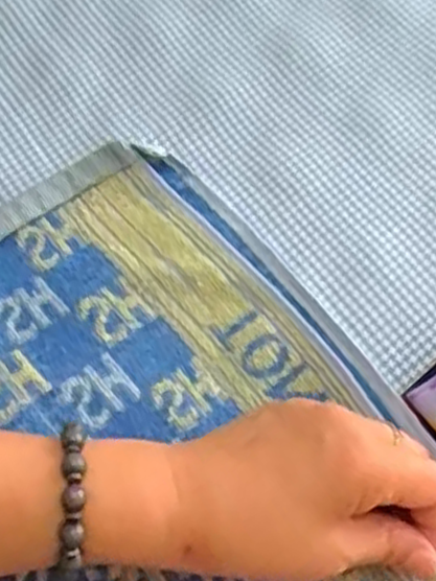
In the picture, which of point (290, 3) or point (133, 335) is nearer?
point (133, 335)

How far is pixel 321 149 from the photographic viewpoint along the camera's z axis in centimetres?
45.7

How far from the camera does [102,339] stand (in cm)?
39.4

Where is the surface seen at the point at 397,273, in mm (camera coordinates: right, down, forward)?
(98, -11, 442)

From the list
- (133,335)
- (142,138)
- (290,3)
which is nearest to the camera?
(133,335)

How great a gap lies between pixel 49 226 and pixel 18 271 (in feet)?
0.10

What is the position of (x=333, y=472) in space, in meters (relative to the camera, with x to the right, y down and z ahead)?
(0.044, 0.070, 0.316)

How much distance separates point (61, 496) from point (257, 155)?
0.761 ft

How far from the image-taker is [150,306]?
404 mm

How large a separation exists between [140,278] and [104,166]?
7.0 centimetres

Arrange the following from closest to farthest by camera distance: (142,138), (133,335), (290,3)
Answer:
1. (133,335)
2. (142,138)
3. (290,3)

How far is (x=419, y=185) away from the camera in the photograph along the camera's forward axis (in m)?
0.46

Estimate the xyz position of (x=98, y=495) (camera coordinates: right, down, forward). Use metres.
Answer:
(-0.046, 0.078, 0.302)

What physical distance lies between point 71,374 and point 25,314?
4.1cm

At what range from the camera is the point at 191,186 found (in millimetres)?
432

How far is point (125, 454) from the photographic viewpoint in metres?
0.32

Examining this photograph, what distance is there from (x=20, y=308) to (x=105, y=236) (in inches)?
2.32

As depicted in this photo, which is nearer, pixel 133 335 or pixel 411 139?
pixel 133 335

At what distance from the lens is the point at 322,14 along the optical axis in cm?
48.7

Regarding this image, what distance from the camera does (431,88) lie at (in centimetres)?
47.8

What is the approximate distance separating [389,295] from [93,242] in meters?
0.16

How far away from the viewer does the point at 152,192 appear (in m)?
0.42

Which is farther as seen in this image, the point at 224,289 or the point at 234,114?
the point at 234,114
